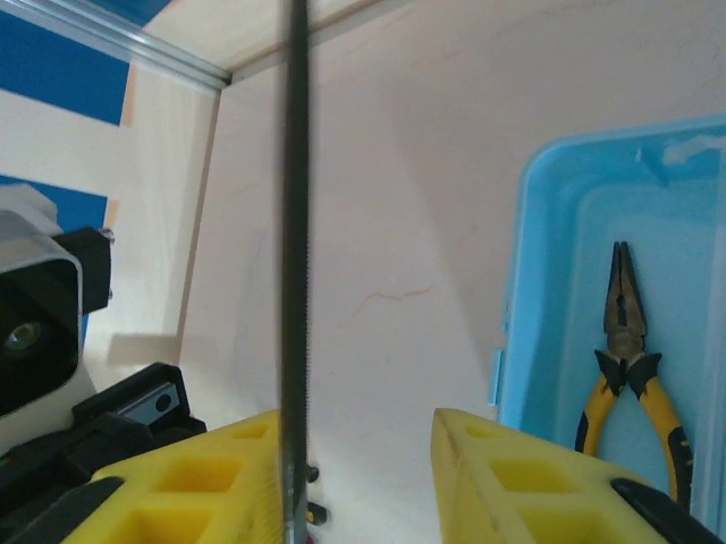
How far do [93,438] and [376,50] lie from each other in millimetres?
448

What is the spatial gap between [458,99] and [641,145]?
7.54 inches

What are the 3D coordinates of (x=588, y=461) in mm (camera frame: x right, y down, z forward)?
(35, 30, 69)

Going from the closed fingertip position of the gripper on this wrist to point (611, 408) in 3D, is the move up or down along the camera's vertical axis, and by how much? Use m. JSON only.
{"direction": "down", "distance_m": 0.047}

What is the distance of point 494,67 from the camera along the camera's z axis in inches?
14.11

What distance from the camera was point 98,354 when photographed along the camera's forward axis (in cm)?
68.0

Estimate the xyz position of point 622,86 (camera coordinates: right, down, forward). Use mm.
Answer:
(169, -120, 286)

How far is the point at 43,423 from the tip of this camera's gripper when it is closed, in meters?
0.116

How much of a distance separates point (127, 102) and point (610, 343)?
719 millimetres

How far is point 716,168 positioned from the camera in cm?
23.4

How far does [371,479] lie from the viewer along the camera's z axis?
0.395 meters

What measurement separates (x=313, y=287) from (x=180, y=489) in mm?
419

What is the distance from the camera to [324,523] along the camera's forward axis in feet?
1.412

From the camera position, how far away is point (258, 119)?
628 mm

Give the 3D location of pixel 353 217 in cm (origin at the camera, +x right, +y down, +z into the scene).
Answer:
(-0.8, -5.6, 45.6)

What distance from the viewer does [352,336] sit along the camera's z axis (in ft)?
1.430

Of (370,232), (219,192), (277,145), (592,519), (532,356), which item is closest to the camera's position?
(592,519)

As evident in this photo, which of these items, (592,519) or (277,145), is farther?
(277,145)

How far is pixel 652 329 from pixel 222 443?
263 mm

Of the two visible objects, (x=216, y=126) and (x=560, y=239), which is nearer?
(x=560, y=239)

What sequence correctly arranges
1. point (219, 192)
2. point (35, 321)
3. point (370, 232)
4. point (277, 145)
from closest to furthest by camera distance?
point (35, 321) → point (370, 232) → point (277, 145) → point (219, 192)

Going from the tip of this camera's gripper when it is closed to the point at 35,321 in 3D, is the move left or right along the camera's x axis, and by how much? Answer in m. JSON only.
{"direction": "left", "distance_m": 0.076}

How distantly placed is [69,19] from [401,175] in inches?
21.03

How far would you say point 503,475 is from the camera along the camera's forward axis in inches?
2.67

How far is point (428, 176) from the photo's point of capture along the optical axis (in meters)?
0.392

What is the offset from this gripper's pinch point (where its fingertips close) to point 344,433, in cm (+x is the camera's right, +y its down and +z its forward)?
(-1.7, 12.1, 33.3)

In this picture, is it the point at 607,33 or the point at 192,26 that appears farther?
the point at 192,26
